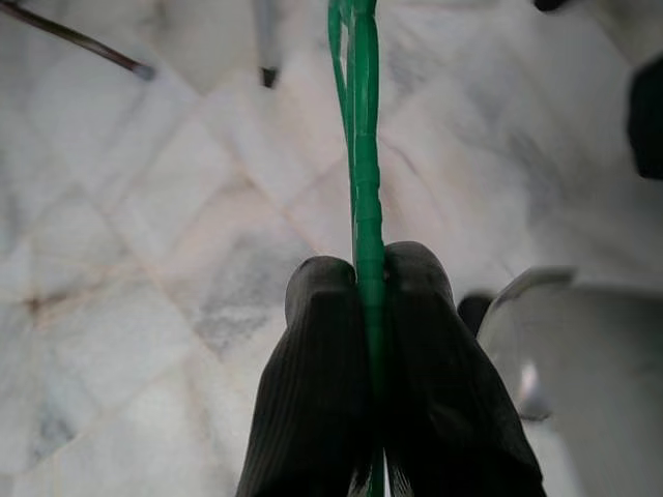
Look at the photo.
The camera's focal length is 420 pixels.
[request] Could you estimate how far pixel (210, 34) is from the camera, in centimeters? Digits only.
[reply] 79.7
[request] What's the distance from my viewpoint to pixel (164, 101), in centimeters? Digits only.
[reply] 80.3
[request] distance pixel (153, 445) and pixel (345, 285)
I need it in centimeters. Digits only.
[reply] 77.9
